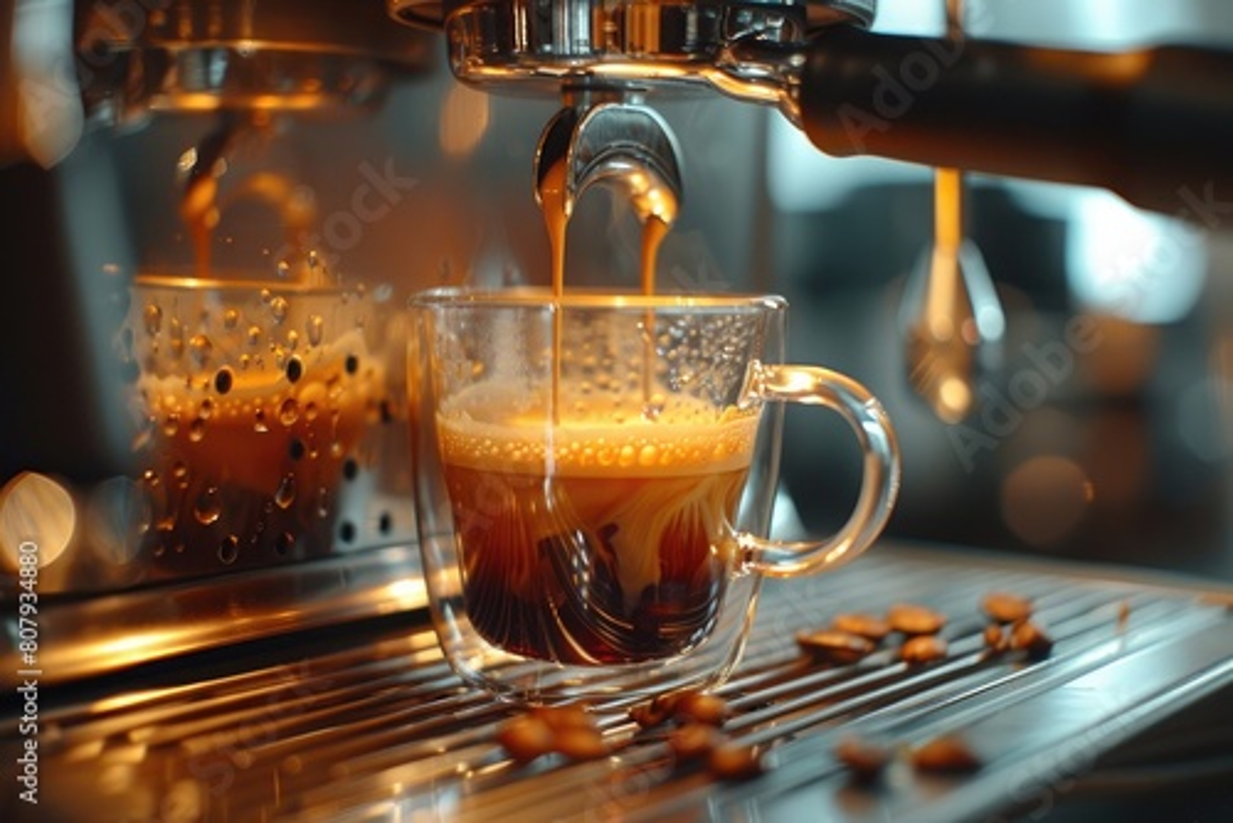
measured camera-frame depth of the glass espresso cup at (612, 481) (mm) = 424
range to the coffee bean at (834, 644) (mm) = 460
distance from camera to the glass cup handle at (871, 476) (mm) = 442
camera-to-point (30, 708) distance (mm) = 415
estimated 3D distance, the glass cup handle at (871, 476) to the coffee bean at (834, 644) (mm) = 37
